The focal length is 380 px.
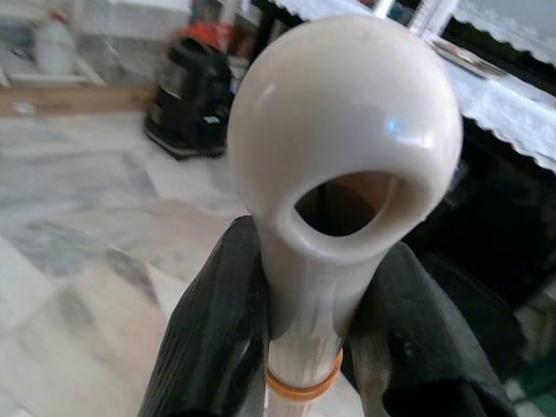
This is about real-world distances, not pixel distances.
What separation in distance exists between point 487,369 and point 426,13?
1326 millimetres

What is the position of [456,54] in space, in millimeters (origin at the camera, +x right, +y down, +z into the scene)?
(499, -431, 1031)

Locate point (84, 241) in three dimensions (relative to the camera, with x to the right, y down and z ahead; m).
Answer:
(-0.513, 0.089, 0.994)

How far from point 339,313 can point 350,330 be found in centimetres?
1.3

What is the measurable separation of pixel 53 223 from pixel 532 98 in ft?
4.394

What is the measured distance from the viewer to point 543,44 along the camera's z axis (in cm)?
109.0

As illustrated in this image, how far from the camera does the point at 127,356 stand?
843 millimetres

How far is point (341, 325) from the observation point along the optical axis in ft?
0.250

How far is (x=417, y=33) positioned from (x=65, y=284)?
123.5cm

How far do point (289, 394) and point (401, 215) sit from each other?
6.7 cm

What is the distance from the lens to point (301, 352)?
0.276 ft

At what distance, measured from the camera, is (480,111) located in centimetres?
101.3

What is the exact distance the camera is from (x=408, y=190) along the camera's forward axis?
0.058 m

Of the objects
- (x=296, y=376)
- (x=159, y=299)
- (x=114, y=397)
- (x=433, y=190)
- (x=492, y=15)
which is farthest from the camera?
(x=492, y=15)

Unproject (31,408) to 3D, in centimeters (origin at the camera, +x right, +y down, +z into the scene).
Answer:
(-47.9, 38.9, 72.9)

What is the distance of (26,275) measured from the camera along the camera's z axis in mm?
877

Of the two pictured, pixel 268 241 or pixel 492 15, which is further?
pixel 492 15

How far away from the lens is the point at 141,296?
37.35 inches

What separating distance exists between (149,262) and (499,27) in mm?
1262

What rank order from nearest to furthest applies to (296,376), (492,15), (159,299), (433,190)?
(433,190)
(296,376)
(159,299)
(492,15)

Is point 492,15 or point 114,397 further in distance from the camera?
point 492,15

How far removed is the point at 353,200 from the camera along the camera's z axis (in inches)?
2.48

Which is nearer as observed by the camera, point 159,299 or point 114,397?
point 114,397
